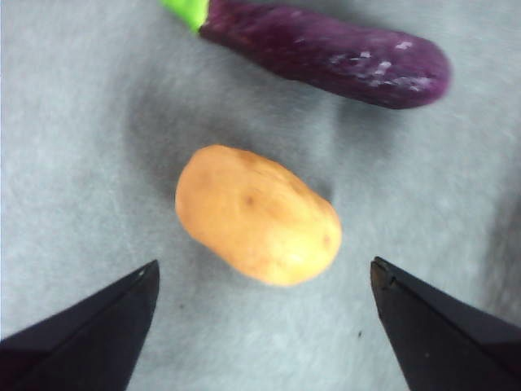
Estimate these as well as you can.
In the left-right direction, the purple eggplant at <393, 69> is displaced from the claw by 7.2 centimetres to the right.
